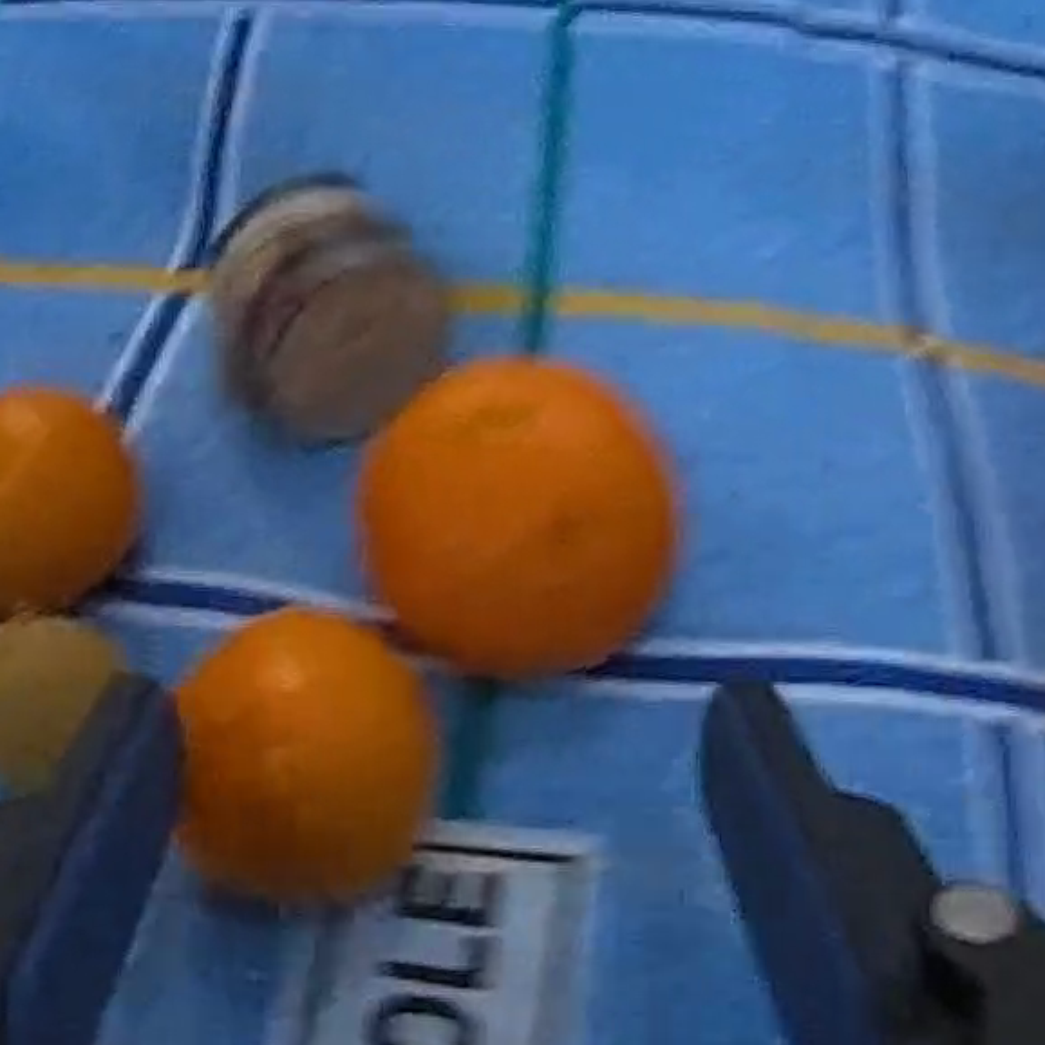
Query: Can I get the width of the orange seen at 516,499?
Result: 0.044 m
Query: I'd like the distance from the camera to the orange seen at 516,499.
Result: 0.145 m
